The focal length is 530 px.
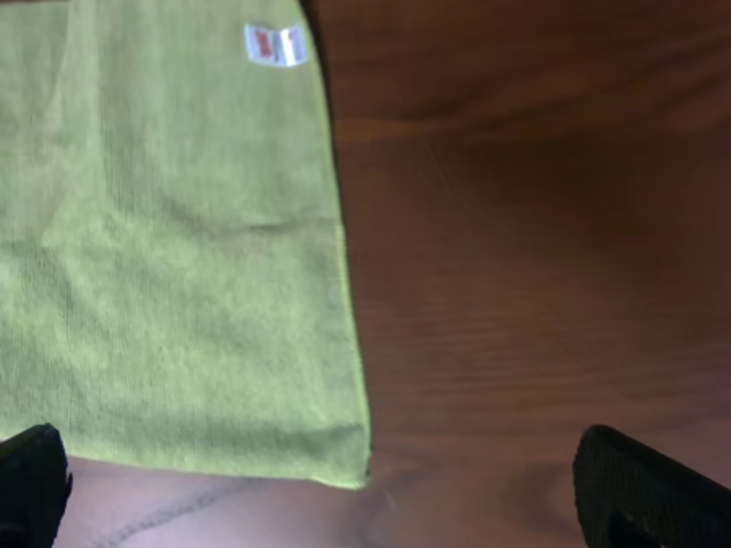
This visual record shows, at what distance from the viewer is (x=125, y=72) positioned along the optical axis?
30.1cm

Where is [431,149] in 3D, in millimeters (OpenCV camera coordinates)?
(37, -71, 306)

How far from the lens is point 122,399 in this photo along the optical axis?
28.3 centimetres

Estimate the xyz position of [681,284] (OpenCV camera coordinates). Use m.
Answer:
(0.172, 0.006, 0.305)

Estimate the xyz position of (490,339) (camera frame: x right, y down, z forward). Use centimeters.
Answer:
(6.8, 3.6, 29.7)

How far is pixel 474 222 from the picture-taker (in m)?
0.303

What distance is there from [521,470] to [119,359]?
230mm

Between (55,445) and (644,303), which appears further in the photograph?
(644,303)

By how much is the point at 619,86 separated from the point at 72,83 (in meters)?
0.320

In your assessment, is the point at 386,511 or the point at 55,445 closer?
the point at 55,445

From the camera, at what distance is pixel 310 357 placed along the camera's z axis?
29.0 centimetres

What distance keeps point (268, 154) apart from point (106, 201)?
0.098m

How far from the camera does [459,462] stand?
29.0 cm

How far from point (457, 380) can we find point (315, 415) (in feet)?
0.264

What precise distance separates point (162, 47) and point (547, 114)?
0.228 metres

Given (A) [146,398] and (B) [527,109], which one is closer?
(A) [146,398]

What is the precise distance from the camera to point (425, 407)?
29.2 cm

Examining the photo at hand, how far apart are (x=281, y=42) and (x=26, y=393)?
250mm

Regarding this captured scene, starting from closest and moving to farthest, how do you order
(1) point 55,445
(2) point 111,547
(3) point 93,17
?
(1) point 55,445 → (2) point 111,547 → (3) point 93,17

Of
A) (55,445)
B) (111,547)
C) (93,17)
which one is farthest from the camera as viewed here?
(93,17)

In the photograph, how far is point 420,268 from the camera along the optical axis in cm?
29.9

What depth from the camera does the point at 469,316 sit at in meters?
0.298

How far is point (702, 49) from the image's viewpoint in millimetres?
319
